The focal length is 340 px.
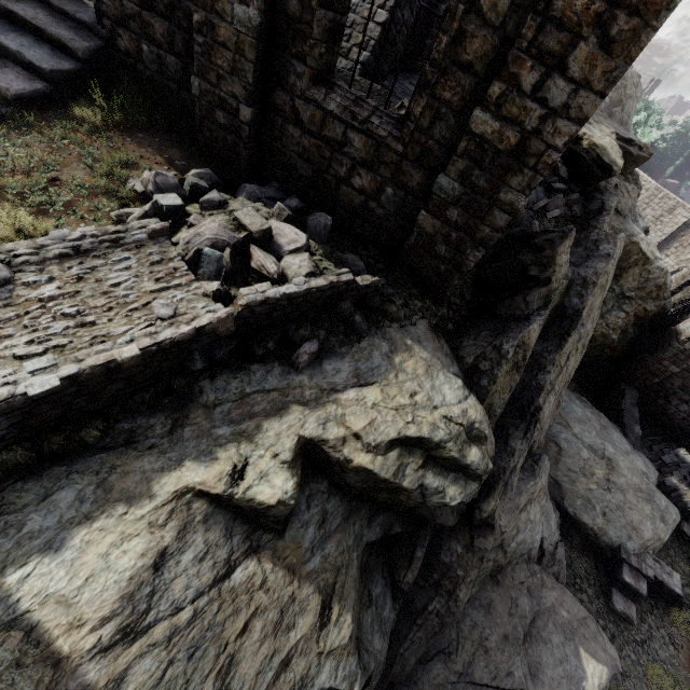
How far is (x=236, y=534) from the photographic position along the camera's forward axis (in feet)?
13.4

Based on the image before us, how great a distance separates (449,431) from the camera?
5477 mm

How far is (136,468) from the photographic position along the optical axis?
3.84 meters

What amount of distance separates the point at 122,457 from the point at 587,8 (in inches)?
284

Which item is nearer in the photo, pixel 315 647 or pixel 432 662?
pixel 315 647

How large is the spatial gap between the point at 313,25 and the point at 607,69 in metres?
4.17

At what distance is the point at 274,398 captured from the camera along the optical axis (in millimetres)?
4879

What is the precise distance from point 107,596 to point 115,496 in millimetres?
888

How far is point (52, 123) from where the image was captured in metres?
6.52

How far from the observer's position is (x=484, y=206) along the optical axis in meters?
5.55

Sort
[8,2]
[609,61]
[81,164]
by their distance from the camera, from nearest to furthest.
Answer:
[609,61], [81,164], [8,2]

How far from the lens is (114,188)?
19.4ft

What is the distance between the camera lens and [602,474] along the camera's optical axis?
12953 mm

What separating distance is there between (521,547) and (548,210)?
10674 mm

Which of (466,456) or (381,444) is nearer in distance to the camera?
(381,444)

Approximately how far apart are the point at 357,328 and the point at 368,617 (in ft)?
14.7

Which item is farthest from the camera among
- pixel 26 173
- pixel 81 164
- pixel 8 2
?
pixel 8 2

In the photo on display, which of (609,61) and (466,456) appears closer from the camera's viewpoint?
(609,61)

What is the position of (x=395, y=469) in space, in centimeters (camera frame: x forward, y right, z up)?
(502, 73, -181)

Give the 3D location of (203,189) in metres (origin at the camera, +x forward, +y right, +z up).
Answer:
(6.06, -2.49, 2.74)

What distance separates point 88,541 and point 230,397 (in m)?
2.02

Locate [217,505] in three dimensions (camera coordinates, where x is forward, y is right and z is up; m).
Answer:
(3.97, -1.47, -1.84)

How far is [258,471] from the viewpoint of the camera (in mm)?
4215
